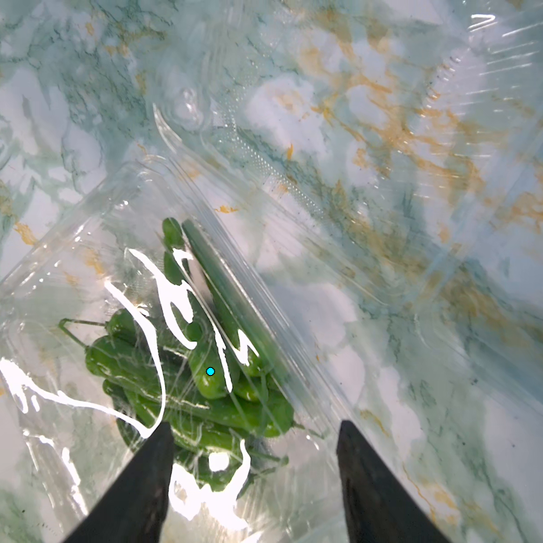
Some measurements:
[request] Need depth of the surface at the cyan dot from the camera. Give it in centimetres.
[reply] 14.7 centimeters
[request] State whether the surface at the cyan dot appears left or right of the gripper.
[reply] Left
